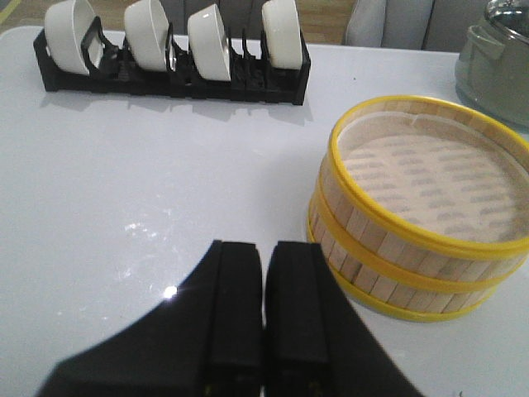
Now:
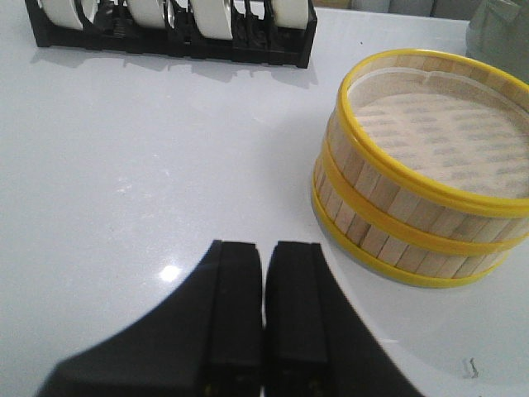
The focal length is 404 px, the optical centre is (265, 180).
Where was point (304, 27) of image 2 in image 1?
[299, 68]
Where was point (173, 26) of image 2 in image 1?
[174, 69]
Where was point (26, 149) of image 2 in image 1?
[35, 193]
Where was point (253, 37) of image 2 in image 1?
[250, 78]
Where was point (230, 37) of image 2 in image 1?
[228, 79]
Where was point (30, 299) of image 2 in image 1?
[40, 342]
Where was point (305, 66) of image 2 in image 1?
[300, 103]
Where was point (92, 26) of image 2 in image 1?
[97, 72]
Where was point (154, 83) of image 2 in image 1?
[156, 123]
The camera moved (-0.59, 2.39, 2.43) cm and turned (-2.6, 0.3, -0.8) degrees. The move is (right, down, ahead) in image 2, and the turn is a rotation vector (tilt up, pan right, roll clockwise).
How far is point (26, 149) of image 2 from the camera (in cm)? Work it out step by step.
Match in image 1: (35, 193)
Lens distortion: small
Without the rotation = (35, 193) rotated by (2.6, -0.3, 0.8) degrees = (32, 171)
Parallax in y = 171 - 149 = 22 px
Pixels from centre = 171 - 180 = -9 px
Depth = (focal length · move down - pixels from centre · move ahead) / parallax = (404 · 2.39 - (-9) · 2.43) / 22 = (965.56 - (-21.87)) / 22 = 987.43 / 22 = 44.9 cm
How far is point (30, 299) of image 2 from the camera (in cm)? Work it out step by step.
Match in image 1: (40, 342)
Lens distortion: small
Without the rotation = (40, 342) rotated by (2.6, -0.3, 0.8) degrees = (39, 318)
Parallax in y = 318 - 299 = 19 px
Pixels from centre = 318 - 180 = 138 px
Depth = (focal length · move down - pixels from centre · move ahead) / parallax = (404 · 2.39 - 138 · 2.43) / 19 = (965.56 - 335.34) / 19 = 630.22 / 19 = 33.2 cm
